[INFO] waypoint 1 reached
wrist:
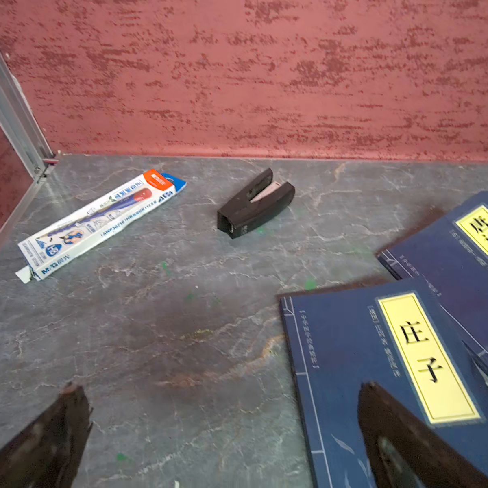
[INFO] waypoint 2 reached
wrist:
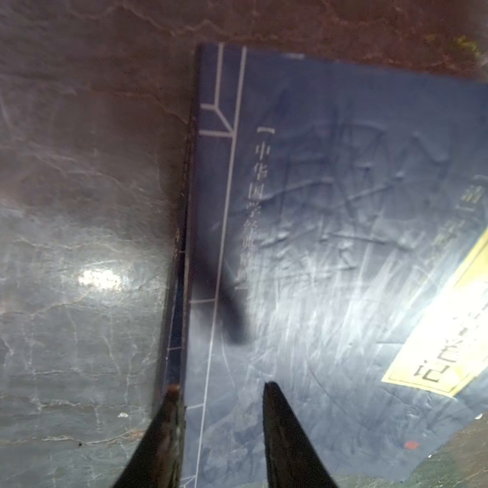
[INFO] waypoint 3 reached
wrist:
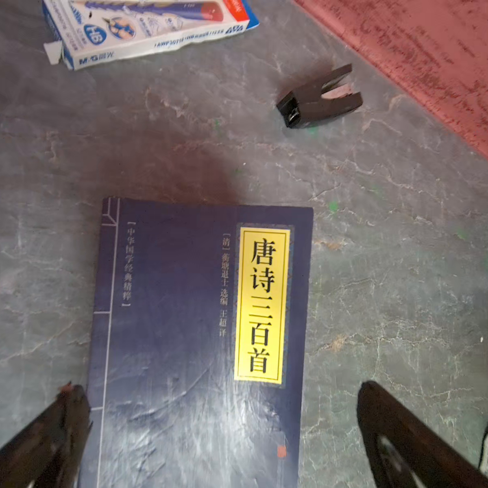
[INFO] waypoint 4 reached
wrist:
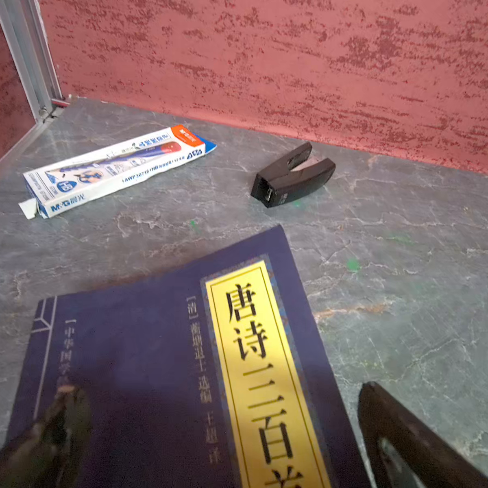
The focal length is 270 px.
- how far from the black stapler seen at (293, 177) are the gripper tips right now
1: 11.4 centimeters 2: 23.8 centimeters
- 2
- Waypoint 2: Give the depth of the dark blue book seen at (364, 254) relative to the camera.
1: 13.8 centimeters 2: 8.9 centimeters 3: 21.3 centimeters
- 2
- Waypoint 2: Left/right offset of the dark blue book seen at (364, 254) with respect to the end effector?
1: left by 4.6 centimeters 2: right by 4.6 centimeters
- 2
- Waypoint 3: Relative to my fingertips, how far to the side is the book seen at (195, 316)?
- left by 1.8 centimeters
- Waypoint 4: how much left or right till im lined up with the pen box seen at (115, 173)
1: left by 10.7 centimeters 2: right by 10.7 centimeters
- 1
